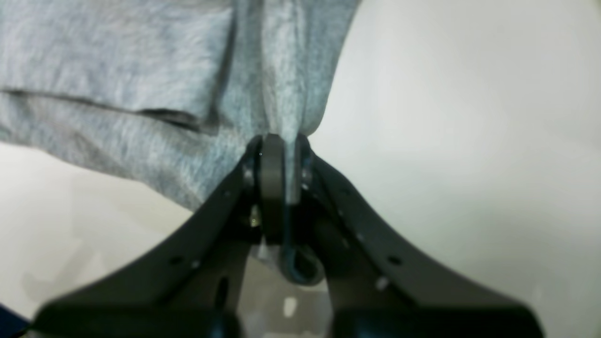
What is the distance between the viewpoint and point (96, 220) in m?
0.112

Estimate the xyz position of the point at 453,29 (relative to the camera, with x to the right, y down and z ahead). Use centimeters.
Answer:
(5.7, -5.2, 9.6)

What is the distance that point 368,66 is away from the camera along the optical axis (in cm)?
9.9

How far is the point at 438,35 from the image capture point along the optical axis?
0.096 m

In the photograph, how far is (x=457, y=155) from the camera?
4.03 inches

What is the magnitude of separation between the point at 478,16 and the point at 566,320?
0.442 feet

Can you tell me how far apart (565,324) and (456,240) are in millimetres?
65

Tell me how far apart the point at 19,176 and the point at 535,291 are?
0.230 metres

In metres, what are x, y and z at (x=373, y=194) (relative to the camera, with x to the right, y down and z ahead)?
(0.030, 0.010, 0.106)

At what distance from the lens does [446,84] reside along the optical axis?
99 millimetres

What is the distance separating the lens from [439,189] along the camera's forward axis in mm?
105

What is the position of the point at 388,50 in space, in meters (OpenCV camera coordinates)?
(0.033, -0.045, 0.098)

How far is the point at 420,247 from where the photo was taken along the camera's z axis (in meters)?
0.109

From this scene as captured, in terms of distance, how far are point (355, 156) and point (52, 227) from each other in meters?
0.136

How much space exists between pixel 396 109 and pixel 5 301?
0.653 ft

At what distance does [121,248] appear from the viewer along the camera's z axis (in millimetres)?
113

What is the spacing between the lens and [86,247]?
0.374 ft

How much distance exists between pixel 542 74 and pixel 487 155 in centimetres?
3.6
